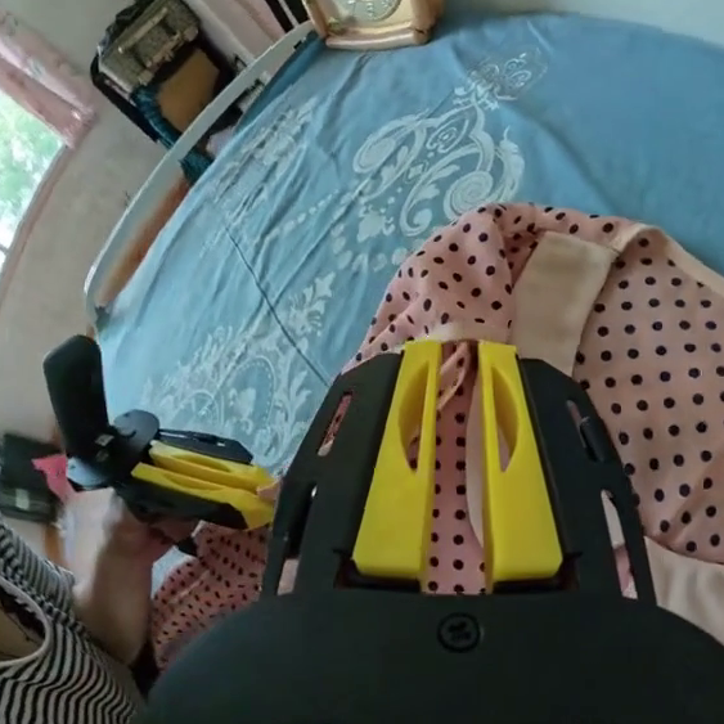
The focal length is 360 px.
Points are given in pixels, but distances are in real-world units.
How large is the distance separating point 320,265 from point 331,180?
0.154 m

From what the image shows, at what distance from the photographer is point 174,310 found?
0.649 metres

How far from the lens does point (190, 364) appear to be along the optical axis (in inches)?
21.39

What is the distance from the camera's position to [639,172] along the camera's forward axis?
22.4cm

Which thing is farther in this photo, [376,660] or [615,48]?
[615,48]

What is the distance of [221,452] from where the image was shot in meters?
0.330

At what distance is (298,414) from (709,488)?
1.189ft

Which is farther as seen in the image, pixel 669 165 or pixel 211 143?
pixel 211 143

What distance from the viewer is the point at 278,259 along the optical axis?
49.1 centimetres

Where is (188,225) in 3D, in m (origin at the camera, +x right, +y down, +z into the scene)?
(-0.411, -0.299, 0.765)

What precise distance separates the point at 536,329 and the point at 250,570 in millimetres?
353

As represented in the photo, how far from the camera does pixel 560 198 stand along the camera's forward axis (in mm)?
267

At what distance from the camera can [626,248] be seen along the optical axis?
0.702 feet

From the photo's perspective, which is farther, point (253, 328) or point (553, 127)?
point (253, 328)

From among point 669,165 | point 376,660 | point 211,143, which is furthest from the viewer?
point 211,143

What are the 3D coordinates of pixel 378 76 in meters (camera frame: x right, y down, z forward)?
(-0.003, -0.514, 0.539)

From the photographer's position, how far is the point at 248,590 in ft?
1.087

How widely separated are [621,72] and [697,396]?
0.384m

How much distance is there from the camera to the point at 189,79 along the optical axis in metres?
1.794

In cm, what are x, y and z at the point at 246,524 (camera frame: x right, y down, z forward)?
(-9.9, 12.8, 27.5)

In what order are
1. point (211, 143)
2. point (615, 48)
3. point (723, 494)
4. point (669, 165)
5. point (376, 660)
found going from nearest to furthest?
point (376, 660) → point (723, 494) → point (669, 165) → point (615, 48) → point (211, 143)

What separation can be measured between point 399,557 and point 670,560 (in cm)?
21.0

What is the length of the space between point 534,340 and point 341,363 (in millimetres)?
191
